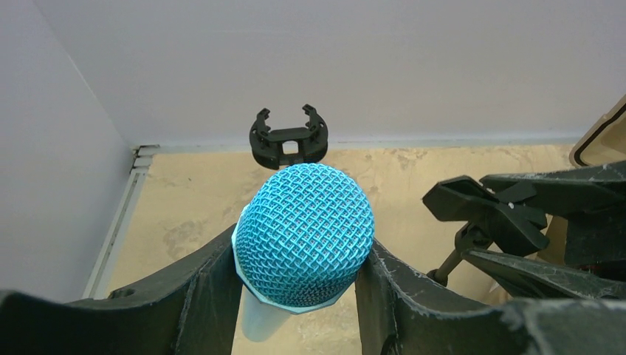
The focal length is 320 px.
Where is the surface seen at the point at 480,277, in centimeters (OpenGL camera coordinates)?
(25.9, -15.5, -50.3)

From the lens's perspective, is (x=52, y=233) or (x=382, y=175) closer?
(x=52, y=233)

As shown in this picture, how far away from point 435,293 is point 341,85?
0.549 m

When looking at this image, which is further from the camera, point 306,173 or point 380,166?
point 380,166

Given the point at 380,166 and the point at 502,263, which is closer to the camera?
the point at 502,263

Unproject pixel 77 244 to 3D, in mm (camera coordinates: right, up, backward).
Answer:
(-395, -105, -515)

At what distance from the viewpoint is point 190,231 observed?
1.801 ft

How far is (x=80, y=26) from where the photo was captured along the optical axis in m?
0.480

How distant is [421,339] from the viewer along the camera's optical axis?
55 millimetres

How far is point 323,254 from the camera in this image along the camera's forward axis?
94 millimetres

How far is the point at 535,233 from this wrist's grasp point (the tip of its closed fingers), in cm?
16.0

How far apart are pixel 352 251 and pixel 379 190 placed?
519mm

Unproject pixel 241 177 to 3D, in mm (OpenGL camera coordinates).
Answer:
(-150, 5, -622)

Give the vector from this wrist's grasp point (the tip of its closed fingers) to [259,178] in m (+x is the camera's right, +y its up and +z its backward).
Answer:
(-0.106, 0.027, -0.473)

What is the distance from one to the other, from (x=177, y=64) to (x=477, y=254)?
0.536 m

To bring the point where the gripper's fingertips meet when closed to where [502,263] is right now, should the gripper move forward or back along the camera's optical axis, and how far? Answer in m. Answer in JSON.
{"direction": "forward", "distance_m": 0.055}

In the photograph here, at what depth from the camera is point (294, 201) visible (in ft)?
0.325

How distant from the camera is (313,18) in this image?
1.599 ft

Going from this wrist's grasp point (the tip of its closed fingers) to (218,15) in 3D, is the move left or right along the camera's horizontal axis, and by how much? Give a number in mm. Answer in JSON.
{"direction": "left", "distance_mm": 143}

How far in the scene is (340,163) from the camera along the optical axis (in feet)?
2.119

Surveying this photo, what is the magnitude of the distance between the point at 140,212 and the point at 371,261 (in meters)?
0.580

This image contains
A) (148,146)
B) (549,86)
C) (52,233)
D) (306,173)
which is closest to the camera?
(306,173)

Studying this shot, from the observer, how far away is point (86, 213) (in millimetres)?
538

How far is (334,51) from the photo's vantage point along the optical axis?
53.1 cm

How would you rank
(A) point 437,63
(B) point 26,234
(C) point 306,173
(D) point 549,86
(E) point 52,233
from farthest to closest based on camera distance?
(D) point 549,86 > (A) point 437,63 > (E) point 52,233 > (B) point 26,234 > (C) point 306,173

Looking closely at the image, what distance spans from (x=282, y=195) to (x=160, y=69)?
55.1cm

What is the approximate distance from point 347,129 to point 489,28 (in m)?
0.303
